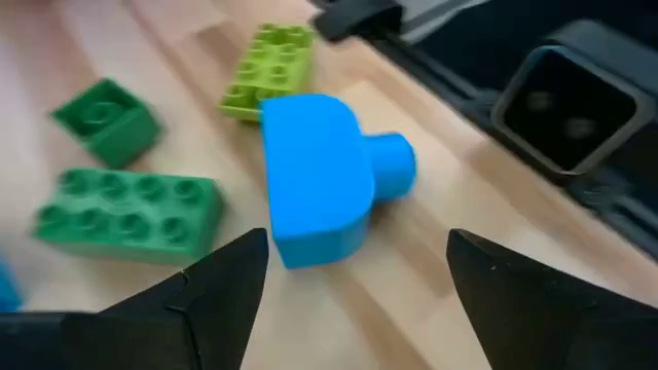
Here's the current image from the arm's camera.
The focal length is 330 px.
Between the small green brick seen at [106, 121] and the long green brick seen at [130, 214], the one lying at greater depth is the small green brick.
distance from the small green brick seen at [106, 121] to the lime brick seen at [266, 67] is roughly 3.1 in
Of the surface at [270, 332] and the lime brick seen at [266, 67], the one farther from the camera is the lime brick seen at [266, 67].
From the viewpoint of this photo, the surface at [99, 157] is 5.8 in away.
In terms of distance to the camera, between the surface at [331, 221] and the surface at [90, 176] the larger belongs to the surface at [90, 176].
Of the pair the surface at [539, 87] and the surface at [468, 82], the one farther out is the surface at [468, 82].
